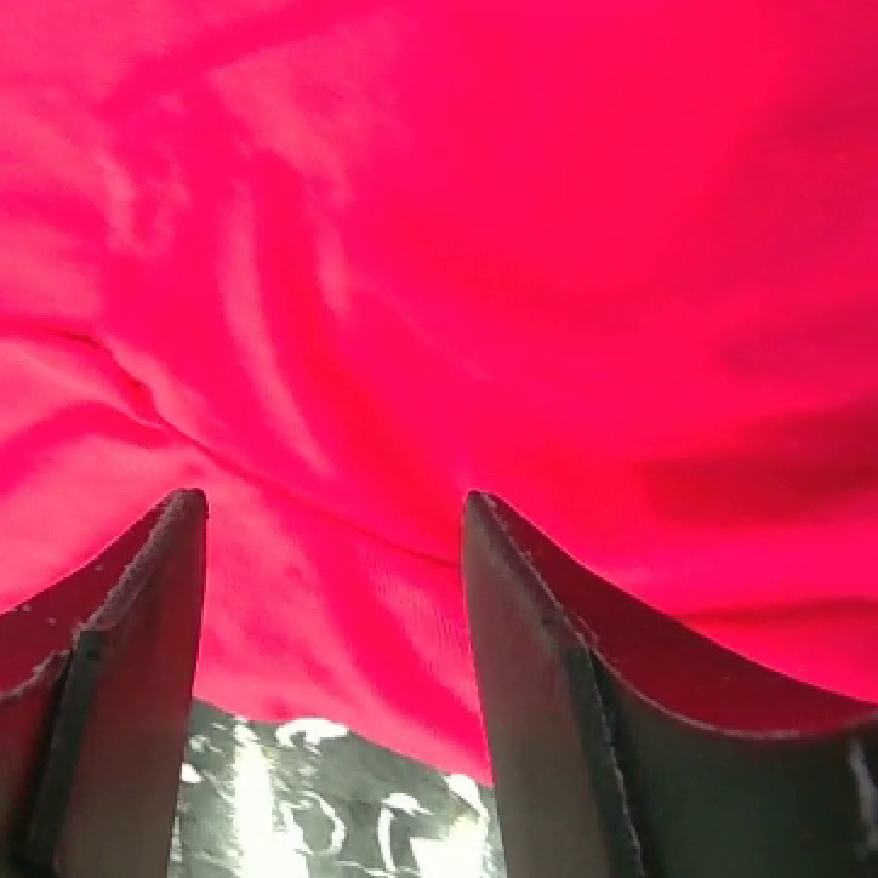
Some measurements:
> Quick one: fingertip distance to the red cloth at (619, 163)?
8.3 centimeters.
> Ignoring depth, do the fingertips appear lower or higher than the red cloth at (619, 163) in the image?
Lower.
